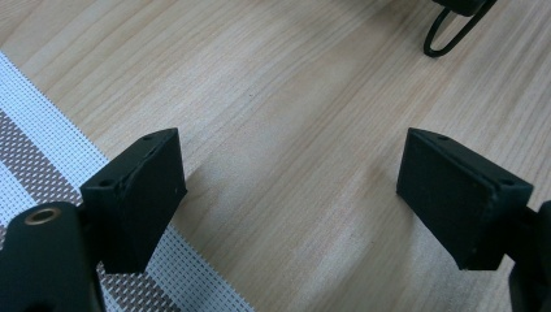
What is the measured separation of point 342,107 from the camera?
115mm

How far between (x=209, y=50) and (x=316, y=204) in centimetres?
8.3

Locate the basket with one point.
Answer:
(448,33)

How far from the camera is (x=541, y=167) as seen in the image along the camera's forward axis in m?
0.105

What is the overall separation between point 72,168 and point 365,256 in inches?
4.25

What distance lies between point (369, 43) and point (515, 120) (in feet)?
0.221

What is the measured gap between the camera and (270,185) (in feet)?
0.331

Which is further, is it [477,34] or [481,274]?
[477,34]

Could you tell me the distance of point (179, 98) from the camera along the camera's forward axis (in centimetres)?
11.5

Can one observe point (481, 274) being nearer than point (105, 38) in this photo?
Yes

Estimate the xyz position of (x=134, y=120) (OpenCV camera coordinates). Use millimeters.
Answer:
(-56, -14, 111)

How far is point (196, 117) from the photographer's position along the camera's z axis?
0.367ft

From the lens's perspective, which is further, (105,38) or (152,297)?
(105,38)

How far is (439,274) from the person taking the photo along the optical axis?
0.090m

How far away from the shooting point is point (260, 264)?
90mm

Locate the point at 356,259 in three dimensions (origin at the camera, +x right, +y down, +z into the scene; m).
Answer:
(0.026, 0.033, 0.091)

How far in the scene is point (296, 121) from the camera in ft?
0.366

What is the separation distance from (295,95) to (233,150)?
0.114 ft
